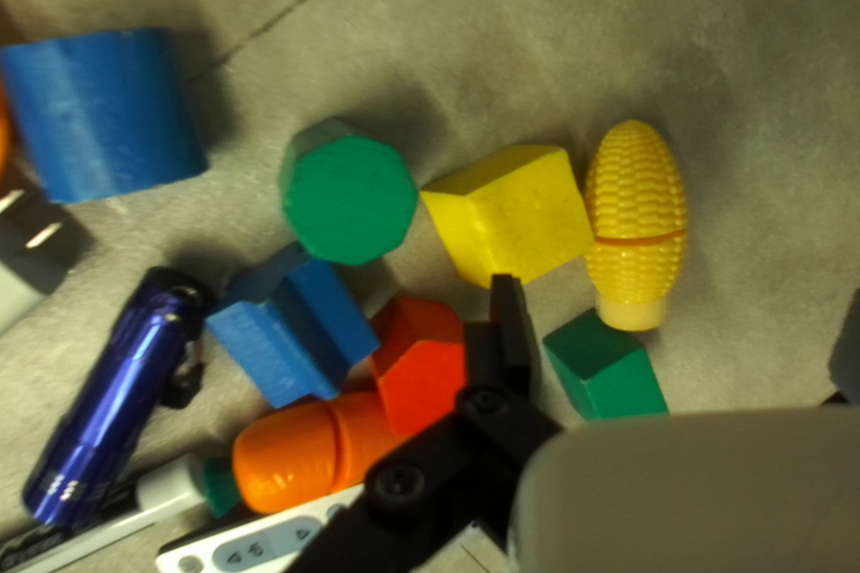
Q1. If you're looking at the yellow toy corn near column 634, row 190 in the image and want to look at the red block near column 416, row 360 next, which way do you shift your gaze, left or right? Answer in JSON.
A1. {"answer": "left"}

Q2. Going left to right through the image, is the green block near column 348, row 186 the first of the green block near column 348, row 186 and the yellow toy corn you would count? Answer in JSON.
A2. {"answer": "yes"}

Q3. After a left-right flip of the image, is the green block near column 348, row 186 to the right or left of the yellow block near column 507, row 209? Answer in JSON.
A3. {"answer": "right"}

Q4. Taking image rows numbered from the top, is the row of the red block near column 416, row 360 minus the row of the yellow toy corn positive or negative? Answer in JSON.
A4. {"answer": "positive"}

